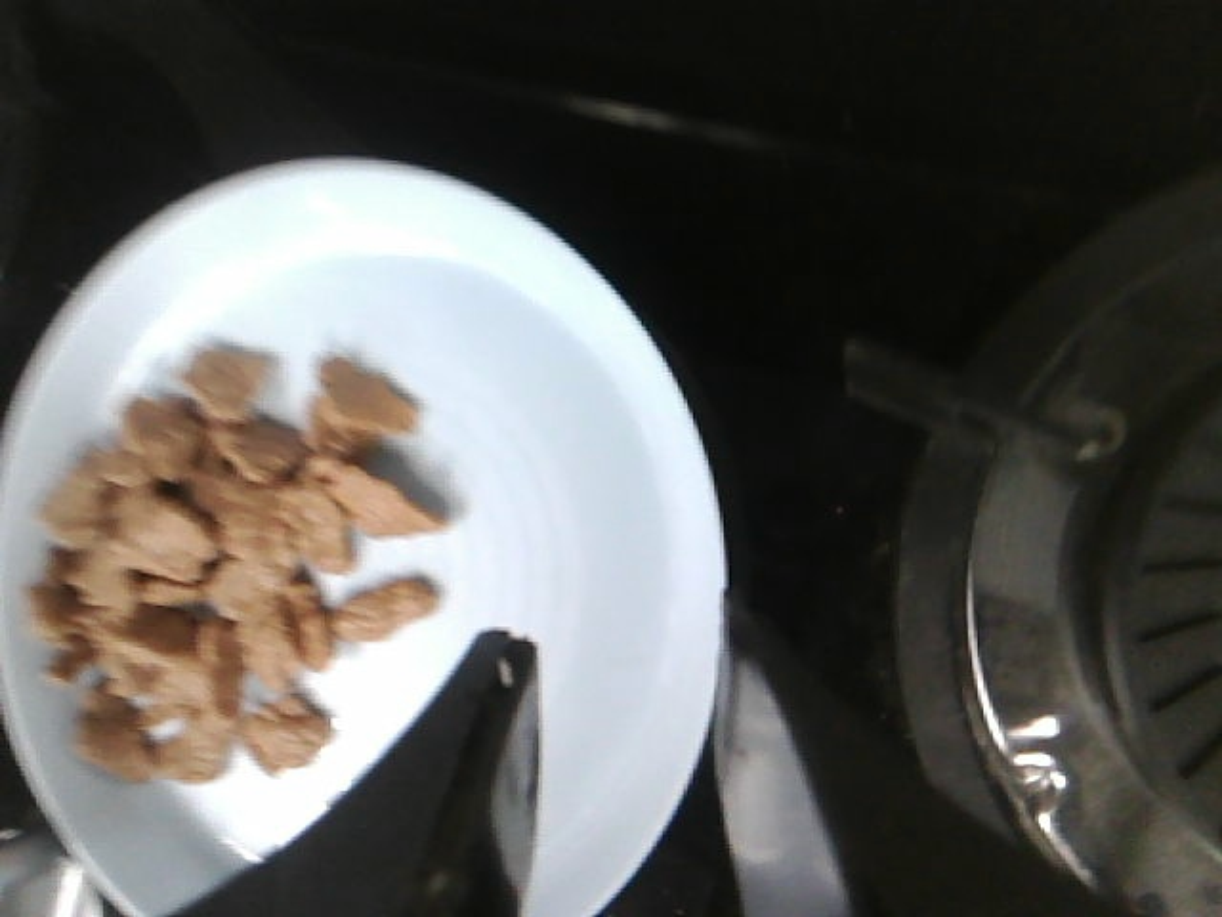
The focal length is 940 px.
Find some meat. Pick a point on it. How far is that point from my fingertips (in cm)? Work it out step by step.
Where the fingertips would meet: pixel (629, 694), depth ≈ 11.7 cm
Meat: pixel (371, 616), depth ≈ 22.4 cm
Ahead = object depth - fingertip depth = 22.4 - 11.7 = 10.7 cm
Right of the fingertips ≈ -5.8 cm
Down from the fingertips ≈ 1.1 cm
Straight-line distance = √(ahead² + right² + down²) = √(10.7² + (-5.8)² + 1.1²) = 12.2 cm
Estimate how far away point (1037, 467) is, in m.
0.187
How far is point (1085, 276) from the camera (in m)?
0.183
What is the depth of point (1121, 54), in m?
0.199
